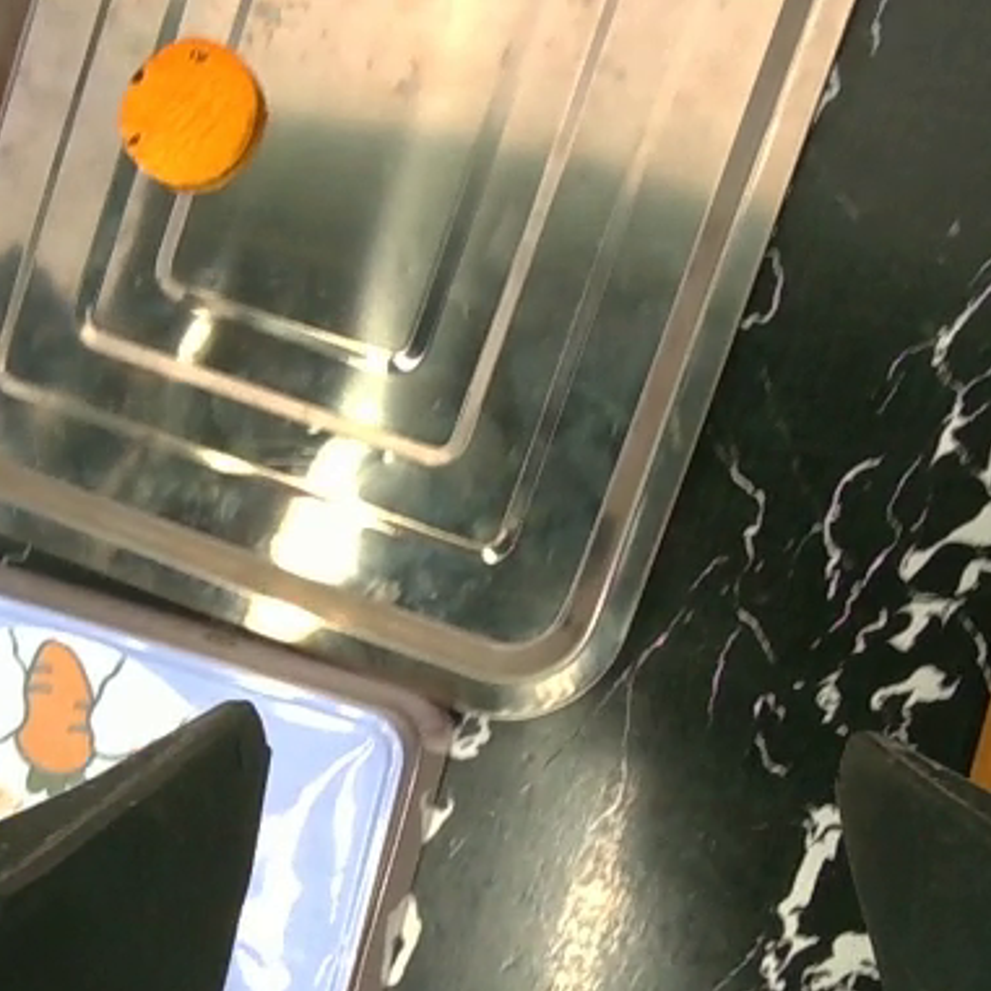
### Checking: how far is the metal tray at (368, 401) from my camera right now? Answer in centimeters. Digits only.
30.4

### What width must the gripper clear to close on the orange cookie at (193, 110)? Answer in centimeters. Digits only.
4.2

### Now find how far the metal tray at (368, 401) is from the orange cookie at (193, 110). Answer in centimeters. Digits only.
10.1

